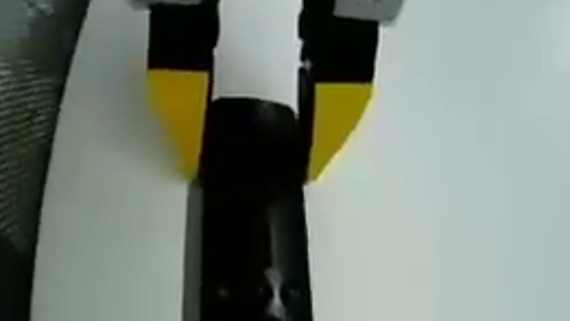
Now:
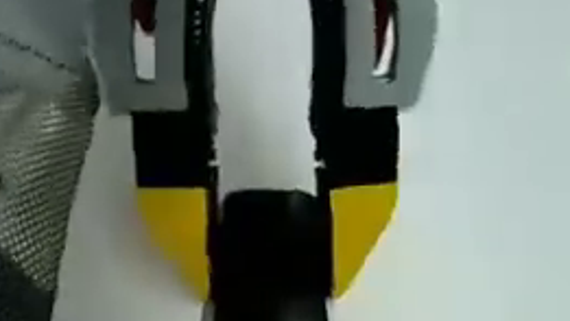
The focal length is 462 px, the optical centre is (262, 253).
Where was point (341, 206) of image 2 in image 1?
[324, 97]
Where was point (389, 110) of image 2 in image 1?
[372, 23]
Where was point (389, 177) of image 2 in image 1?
[366, 79]
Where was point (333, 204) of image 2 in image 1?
[316, 95]
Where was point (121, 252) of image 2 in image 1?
[115, 142]
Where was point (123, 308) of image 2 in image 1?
[118, 190]
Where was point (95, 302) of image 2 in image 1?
[90, 185]
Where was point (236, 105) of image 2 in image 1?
hidden
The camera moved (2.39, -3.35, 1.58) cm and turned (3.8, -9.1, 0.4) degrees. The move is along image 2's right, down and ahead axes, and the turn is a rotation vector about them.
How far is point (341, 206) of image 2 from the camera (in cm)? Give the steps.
Match in image 1: (324, 97)
Lens distortion: too large to triangulate
Estimated depth ≈ 14.3 cm
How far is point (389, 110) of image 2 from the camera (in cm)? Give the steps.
Match in image 1: (372, 23)
Lens distortion: too large to triangulate
Estimated depth ≈ 12.7 cm
